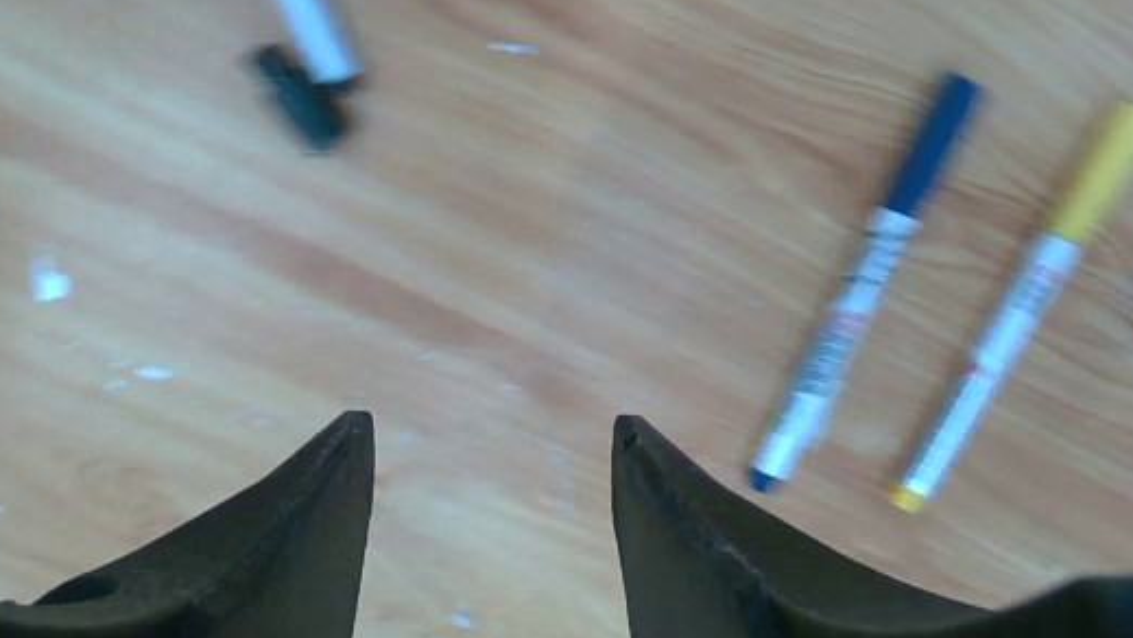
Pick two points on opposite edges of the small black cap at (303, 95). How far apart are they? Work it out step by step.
Actual size ≈ 3.3 cm
Opposite edges: (265, 46), (339, 141)
Apparent size = sqrt((339 - 265)^2 + (141 - 46)^2) = 120 px
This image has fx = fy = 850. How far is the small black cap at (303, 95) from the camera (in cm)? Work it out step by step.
Depth = focal length * actual size / apparent size = 850 * 3.3 / 120 = 23.4 cm
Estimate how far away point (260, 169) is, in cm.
25.4
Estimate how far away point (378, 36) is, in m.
0.24
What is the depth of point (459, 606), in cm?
30.3
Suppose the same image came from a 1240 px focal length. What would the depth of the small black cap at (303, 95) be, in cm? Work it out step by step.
Depth = focal length * actual size / apparent size = 1240 * 3.3 / 120 = 34.1 cm
